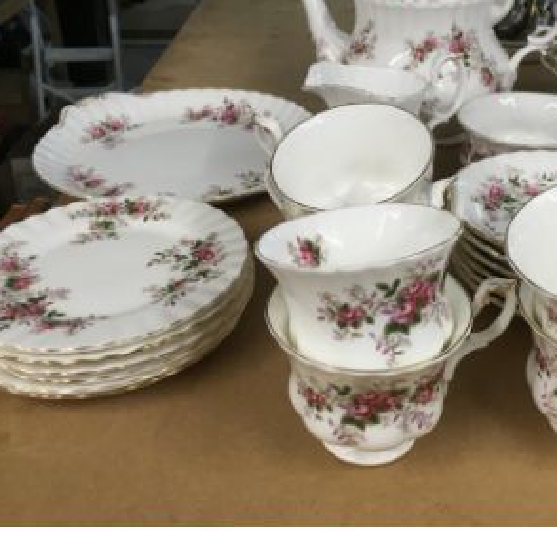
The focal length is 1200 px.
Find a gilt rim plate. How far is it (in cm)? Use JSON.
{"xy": [97, 276], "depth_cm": 71.0}
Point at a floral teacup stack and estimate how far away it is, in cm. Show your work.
Pixel: (373, 322)
Edge pixels: (367, 206), (379, 462)
Size in the image = sqrt((379 - 367)^2 + (462 - 206)^2) = 256 px
Real size ≈ 12.7 cm
Depth = focal length * real size / size in the image = 1200 * 12.7 / 256 = 59.5 cm
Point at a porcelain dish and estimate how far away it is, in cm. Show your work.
Pixel: (162, 145)
Edge pixels: (33, 156), (308, 115)
Size in the image = sqrt((308 - 33)^2 + (156 - 115)^2) = 278 px
Real size ≈ 20.7 cm
Depth = focal length * real size / size in the image = 1200 * 20.7 / 278 = 89.4 cm
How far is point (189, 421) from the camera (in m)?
0.642
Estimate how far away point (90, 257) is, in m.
0.728
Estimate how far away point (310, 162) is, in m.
0.724
